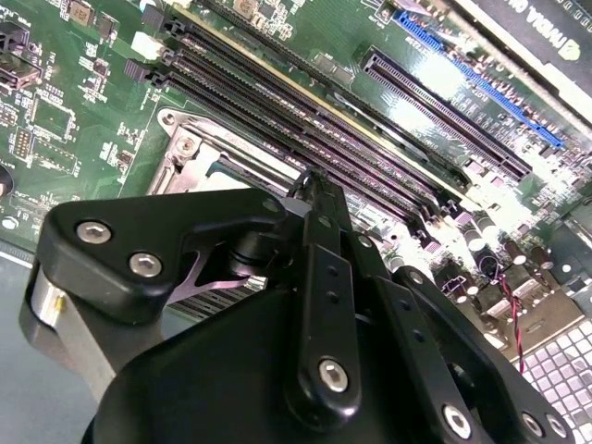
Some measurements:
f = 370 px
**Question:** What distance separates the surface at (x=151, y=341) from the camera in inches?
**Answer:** 2.8 inches

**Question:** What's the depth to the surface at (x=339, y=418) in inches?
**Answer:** 2.4 inches

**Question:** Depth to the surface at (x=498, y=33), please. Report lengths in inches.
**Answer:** 3.1 inches

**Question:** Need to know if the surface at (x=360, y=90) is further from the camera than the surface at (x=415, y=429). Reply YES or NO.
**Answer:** YES

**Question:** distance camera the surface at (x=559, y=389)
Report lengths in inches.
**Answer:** 6.8 inches

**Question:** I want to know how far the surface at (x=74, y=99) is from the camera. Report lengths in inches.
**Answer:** 6.4 inches

